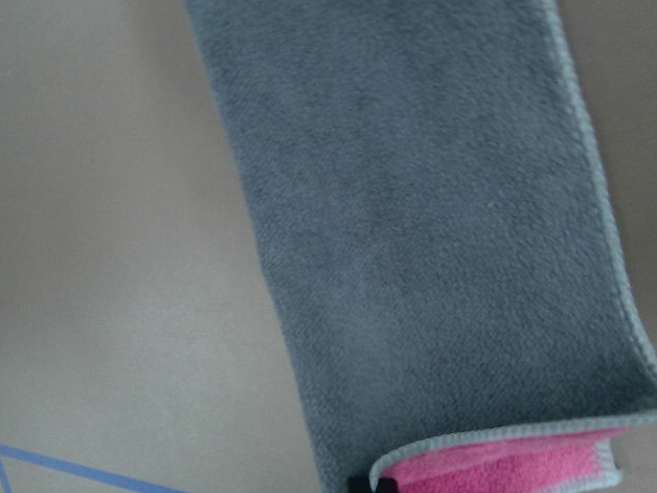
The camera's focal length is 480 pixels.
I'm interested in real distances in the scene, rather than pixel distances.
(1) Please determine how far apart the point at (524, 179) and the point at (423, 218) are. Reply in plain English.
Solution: It's about 38 millimetres.
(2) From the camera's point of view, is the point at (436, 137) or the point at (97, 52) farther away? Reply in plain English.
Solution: Probably the point at (97, 52).
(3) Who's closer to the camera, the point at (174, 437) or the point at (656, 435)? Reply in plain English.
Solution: It looks like the point at (656, 435) is nearer.
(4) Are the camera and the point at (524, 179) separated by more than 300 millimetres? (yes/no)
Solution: no
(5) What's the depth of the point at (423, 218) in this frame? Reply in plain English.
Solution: About 183 millimetres from the camera.
